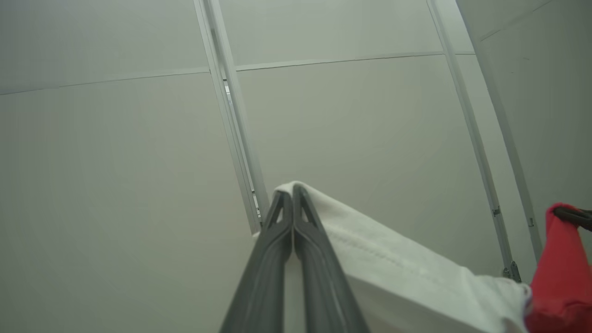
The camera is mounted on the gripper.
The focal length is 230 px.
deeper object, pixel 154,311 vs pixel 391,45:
pixel 391,45
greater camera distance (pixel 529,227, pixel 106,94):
pixel 529,227
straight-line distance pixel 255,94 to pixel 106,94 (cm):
40.6
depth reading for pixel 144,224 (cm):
58.4
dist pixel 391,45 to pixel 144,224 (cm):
107.0
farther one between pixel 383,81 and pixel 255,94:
pixel 383,81
